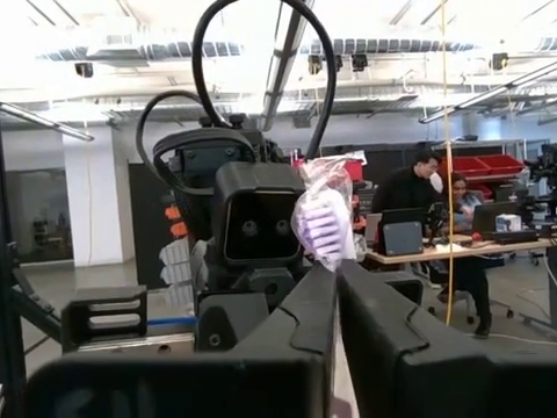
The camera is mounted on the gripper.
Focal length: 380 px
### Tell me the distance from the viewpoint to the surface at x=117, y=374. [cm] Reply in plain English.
4 cm.

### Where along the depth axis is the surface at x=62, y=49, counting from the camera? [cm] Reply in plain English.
I'd say 369 cm.

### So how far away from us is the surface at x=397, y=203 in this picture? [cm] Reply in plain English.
Depth: 241 cm.

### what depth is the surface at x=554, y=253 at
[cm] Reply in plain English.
253 cm from the camera.

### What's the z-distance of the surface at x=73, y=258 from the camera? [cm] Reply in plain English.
519 cm.

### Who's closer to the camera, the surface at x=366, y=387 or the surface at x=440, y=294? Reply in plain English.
Pretty sure it's the surface at x=366, y=387.

